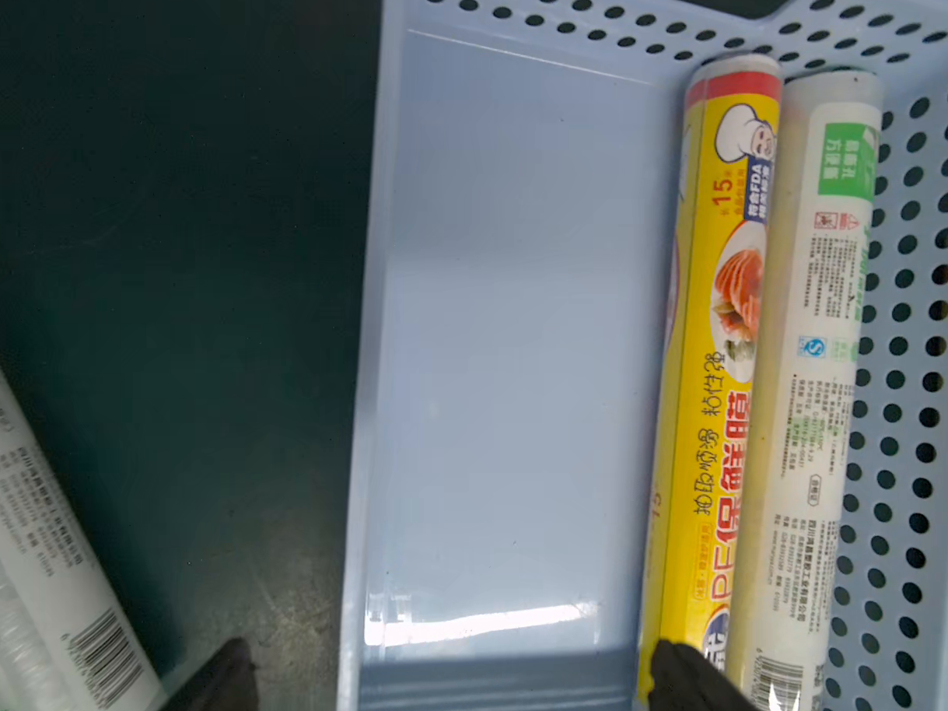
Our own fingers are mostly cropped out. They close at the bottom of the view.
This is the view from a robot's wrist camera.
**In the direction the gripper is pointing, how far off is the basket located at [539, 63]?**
22.1 centimeters ahead.

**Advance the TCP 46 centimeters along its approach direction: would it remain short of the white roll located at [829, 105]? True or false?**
False

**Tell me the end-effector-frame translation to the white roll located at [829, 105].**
Go 16.4 centimeters right, 8.7 centimeters up and 19.8 centimeters forward.

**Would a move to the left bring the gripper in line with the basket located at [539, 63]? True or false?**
False

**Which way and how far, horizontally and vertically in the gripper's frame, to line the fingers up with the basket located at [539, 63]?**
The sideways and vertical offset from the gripper's axis to the basket located at [539, 63] is 3.6 centimeters right and 10.3 centimeters up.

